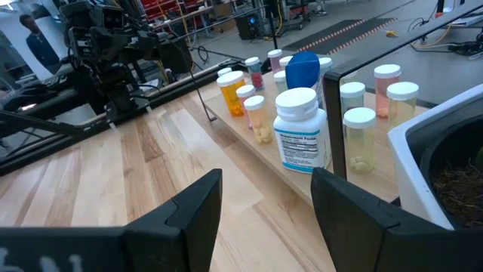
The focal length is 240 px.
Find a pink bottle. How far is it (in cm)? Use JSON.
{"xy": [388, 71], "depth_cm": 27.4}
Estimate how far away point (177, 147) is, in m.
0.487
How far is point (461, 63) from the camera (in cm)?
217.4
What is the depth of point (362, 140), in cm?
22.2
